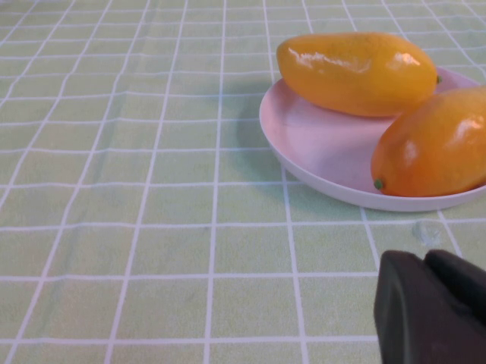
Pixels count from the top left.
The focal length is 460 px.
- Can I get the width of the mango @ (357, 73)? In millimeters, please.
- about 62mm
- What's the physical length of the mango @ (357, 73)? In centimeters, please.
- about 11.5cm
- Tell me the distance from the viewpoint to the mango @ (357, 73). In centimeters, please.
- about 33.6cm
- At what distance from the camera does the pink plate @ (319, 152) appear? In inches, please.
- about 13.5in
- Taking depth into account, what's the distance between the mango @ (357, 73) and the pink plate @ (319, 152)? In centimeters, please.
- about 6.3cm
